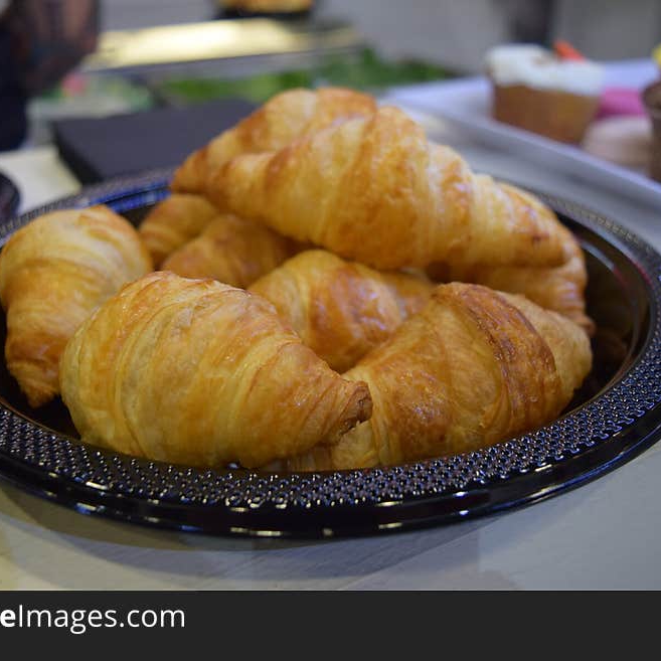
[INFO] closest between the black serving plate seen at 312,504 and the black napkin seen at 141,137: the black serving plate
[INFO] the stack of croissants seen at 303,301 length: 19.4 cm
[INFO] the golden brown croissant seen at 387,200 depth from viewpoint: 39.6 cm
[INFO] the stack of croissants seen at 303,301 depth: 38.9 cm
